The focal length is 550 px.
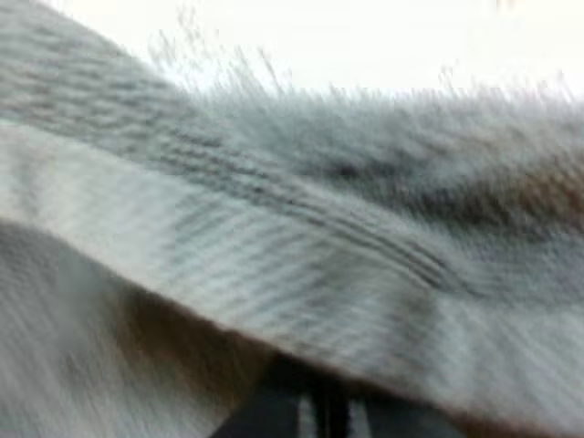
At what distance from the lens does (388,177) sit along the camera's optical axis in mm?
100

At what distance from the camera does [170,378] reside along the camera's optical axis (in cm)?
11.7

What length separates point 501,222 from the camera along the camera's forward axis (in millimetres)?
98

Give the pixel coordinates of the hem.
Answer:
[274, 283]

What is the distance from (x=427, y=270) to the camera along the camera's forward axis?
0.100 m

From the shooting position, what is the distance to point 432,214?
0.099 m

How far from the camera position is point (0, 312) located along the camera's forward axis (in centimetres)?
12.7

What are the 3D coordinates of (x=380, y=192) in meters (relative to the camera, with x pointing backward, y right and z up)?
(-0.101, 0.015, 0.006)

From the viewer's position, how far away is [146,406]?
119 mm

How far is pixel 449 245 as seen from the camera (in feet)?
0.327
